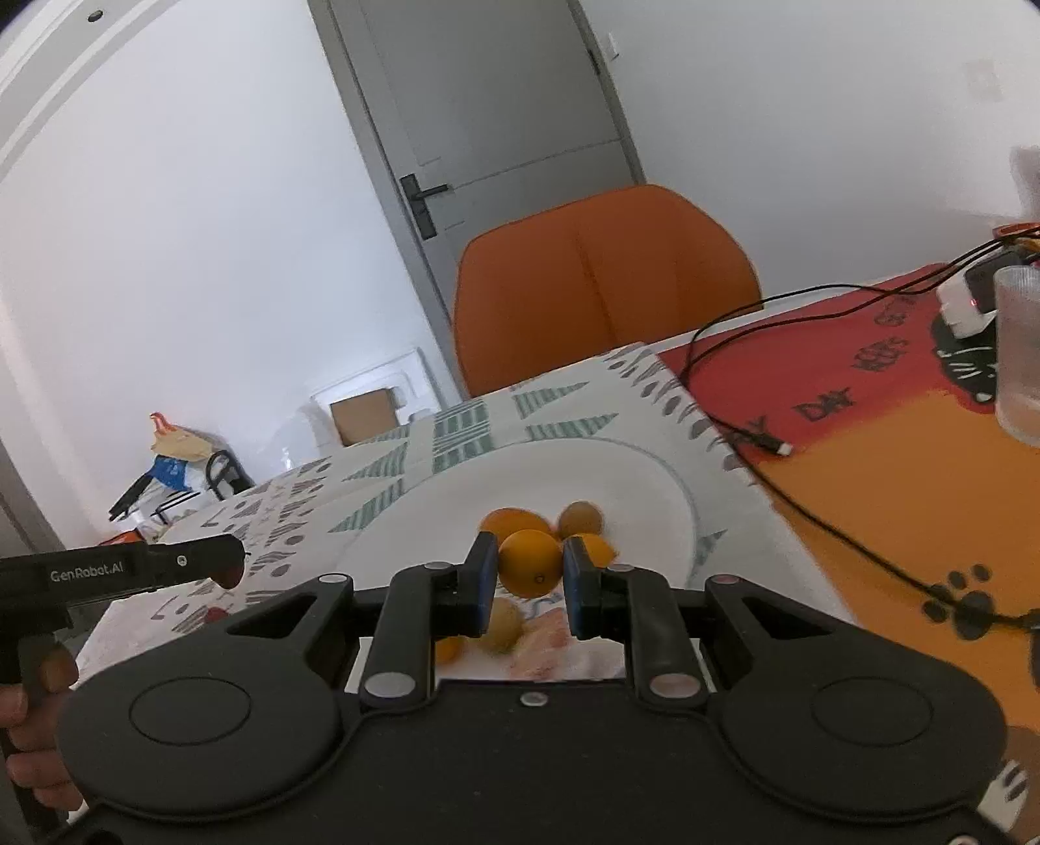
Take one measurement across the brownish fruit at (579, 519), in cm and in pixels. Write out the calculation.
Real span ≈ 2.5 cm
Edge pixels: (557, 521), (603, 517)
Span in pixels = √((603 − 557)² + (521 − 517)²) = 46 px
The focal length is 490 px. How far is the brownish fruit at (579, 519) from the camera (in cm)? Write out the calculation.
Depth = focal length × real span / span in pixels = 490 × 2.5 / 46 = 26.6 cm
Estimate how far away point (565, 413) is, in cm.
42.1
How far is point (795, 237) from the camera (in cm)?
87.4
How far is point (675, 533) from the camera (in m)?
0.214
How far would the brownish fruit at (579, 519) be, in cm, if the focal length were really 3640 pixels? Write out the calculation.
Depth = focal length × real span / span in pixels = 3640 × 2.5 / 46 = 197.8 cm
